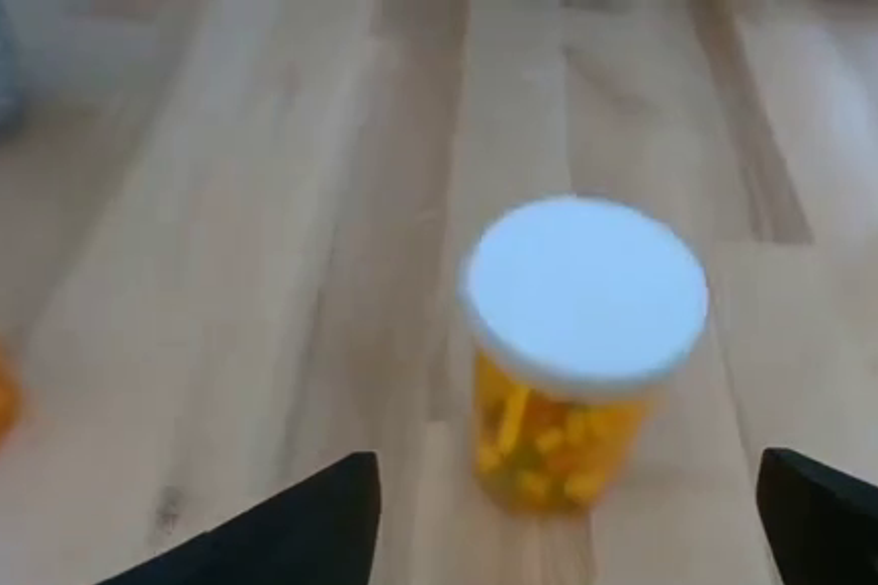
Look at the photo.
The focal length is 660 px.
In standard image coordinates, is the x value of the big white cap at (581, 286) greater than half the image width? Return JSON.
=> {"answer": "yes"}
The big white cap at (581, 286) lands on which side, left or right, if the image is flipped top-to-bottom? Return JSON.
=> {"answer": "right"}
